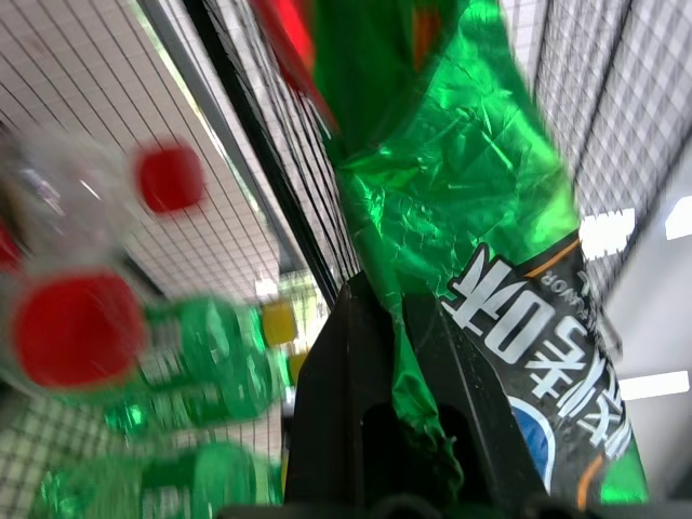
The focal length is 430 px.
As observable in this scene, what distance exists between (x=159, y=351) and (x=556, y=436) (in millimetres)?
208

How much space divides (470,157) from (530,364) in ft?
0.183

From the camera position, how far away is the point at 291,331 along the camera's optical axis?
0.857 feet

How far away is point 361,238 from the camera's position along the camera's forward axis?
7.9 cm

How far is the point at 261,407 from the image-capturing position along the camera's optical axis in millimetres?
259

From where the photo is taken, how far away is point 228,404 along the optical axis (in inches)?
9.95

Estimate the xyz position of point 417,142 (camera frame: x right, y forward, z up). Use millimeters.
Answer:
(15, 86, 24)

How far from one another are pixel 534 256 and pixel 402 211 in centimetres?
3.9

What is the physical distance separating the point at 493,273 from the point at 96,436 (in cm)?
28.0

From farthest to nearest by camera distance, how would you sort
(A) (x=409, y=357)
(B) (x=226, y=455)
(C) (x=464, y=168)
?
1. (B) (x=226, y=455)
2. (C) (x=464, y=168)
3. (A) (x=409, y=357)

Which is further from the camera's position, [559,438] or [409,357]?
[559,438]

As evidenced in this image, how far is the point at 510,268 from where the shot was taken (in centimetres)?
10.3

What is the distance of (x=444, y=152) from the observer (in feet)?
0.296

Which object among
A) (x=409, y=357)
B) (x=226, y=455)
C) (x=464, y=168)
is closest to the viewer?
(x=409, y=357)

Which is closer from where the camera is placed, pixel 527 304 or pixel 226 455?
pixel 527 304

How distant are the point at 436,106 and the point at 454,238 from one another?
0.029m

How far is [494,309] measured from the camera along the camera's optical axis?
104 millimetres

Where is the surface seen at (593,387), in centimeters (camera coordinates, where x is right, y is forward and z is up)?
(6.8, 11.6, -3.5)

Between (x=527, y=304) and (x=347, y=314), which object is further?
(x=527, y=304)

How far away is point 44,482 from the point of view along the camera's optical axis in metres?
0.240

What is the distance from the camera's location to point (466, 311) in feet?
0.336

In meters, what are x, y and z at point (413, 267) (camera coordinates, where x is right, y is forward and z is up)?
(0.014, 0.091, -0.001)

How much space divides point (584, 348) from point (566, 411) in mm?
18
